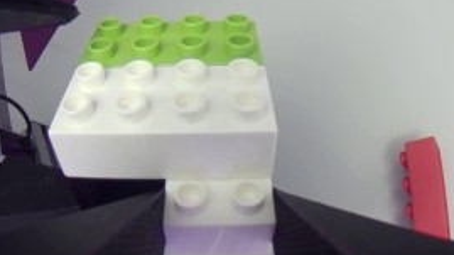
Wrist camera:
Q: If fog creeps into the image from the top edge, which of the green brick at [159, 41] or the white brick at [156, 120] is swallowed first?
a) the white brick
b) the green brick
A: b
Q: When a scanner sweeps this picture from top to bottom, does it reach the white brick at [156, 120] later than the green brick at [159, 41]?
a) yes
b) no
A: a
